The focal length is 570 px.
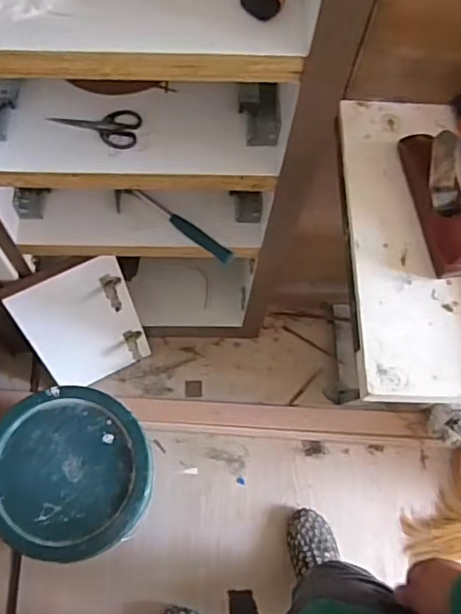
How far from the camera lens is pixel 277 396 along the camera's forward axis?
142.0 cm

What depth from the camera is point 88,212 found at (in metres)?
1.004

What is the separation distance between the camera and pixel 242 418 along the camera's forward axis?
4.493 ft

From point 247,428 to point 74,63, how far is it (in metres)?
0.952

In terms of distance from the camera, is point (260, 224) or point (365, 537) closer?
point (260, 224)

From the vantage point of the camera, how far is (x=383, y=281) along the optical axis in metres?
0.678

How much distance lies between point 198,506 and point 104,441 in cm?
37.0

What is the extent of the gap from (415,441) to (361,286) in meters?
0.816

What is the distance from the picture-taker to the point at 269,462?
1.327 metres

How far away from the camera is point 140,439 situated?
3.404 feet

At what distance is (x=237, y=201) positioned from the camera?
1.013 meters

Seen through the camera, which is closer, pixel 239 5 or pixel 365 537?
pixel 239 5

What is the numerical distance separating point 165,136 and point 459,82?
393mm

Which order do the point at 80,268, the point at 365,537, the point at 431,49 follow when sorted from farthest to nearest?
the point at 365,537, the point at 80,268, the point at 431,49

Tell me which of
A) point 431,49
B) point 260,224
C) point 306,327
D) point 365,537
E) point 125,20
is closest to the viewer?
point 125,20

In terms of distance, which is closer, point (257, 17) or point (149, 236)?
point (257, 17)

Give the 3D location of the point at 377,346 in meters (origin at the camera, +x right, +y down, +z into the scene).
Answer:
(0.163, 0.045, 0.651)

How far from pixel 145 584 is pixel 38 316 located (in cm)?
61.8

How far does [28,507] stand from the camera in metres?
0.986

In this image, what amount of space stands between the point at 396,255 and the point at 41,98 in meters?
0.542

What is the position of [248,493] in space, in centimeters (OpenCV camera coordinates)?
(3.9, 42.3, 129.8)

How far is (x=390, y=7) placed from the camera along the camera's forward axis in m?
0.654

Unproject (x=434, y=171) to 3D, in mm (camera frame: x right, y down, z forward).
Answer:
(239, -159, 690)
